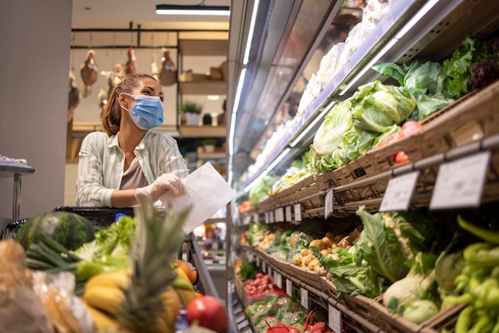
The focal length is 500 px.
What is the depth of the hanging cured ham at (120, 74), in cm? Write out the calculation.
Opposite edges: (119, 63), (117, 84)
Actual span ~ 32.0 cm
Span in the image = sqrt((119 - 117)**2 + (84 - 63)**2) = 21 px
Depth = focal length * actual span / span in the image = 500 * 32.0 / 21 = 761.9 cm
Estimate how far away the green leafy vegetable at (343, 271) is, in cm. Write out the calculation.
Opposite edges: (311, 247), (380, 293)
Actual span ~ 32.5 cm
Span in the image = sqrt((380 - 311)**2 + (293 - 247)**2) = 83 px
Depth = focal length * actual span / span in the image = 500 * 32.5 / 83 = 195.8 cm
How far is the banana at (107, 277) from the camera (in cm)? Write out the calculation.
Opposite edges: (87, 281), (128, 280)
Actual span ~ 10.1 cm
Span in the image = sqrt((128 - 87)**2 + (281 - 280)**2) = 41 px
Depth = focal length * actual span / span in the image = 500 * 10.1 / 41 = 123.2 cm
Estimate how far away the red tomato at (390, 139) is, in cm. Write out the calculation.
Opposite edges: (378, 145), (401, 134)
Actual span ~ 8.8 cm
Span in the image = sqrt((401 - 378)**2 + (145 - 134)**2) = 25 px
Depth = focal length * actual span / span in the image = 500 * 8.8 / 25 = 176.0 cm
